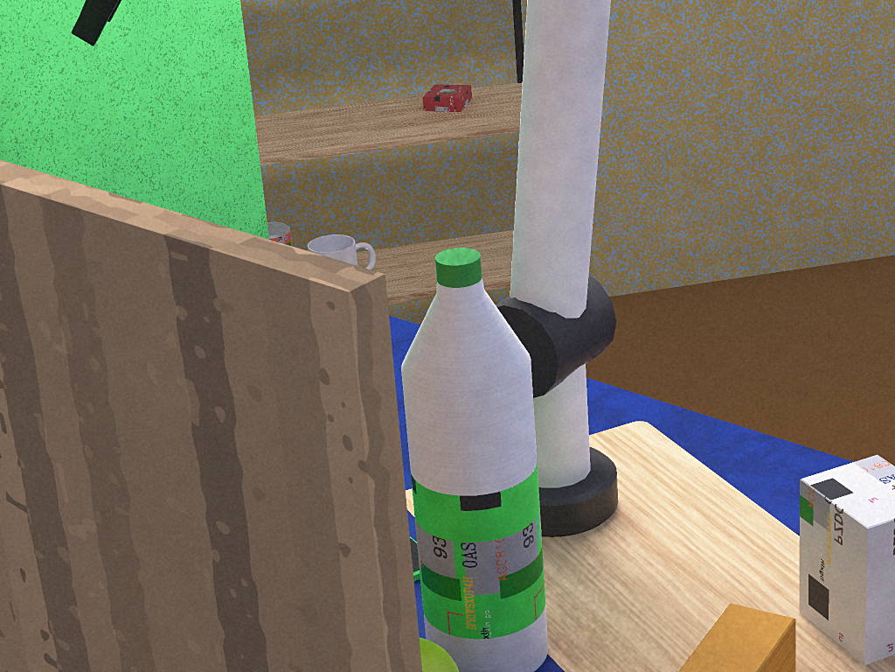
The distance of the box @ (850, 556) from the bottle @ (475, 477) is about 0.27 m.
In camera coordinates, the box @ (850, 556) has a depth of 1.33 m.
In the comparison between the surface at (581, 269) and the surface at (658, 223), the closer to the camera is the surface at (581, 269).
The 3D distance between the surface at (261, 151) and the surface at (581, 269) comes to 1.82 m.
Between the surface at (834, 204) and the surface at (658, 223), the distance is 0.38 m.
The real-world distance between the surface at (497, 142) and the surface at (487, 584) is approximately 2.54 m.
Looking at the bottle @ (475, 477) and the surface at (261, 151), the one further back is the surface at (261, 151).
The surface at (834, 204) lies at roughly 3.99 m from the camera.
